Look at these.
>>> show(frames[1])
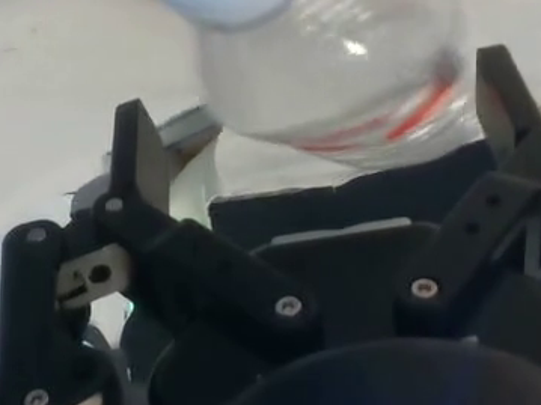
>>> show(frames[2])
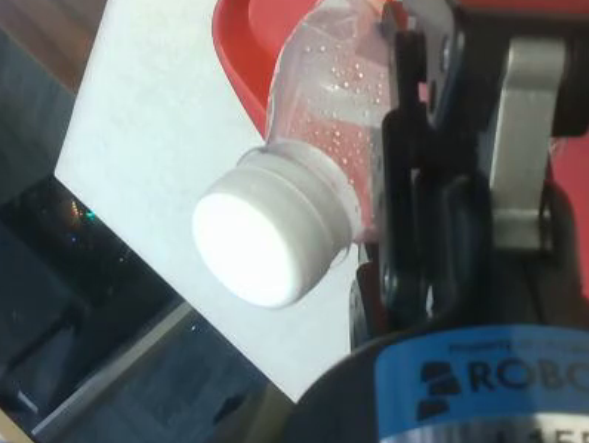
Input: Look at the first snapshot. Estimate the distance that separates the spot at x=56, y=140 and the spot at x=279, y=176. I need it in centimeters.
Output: 39.3 centimeters.
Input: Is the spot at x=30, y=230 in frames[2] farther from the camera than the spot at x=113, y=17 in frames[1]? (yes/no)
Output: Yes.
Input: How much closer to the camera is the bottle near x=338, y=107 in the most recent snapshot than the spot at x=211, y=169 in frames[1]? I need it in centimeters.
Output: 30.4 centimeters.
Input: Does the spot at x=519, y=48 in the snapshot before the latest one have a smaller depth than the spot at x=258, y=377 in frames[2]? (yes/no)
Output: Yes.
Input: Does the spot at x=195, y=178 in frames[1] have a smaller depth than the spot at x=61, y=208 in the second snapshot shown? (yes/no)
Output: Yes.
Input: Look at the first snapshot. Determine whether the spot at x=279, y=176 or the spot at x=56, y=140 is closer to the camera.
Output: The spot at x=56, y=140.
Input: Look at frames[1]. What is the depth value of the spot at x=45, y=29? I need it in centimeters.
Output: 30.0 centimeters.
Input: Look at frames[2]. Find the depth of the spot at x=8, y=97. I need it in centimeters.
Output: 210.0 centimeters.
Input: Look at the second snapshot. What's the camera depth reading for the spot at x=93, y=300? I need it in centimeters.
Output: 143.9 centimeters.
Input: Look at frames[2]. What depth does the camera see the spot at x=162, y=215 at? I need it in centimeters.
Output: 61.3 centimeters.
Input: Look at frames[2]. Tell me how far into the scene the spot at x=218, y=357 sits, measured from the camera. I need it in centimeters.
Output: 220.9 centimeters.
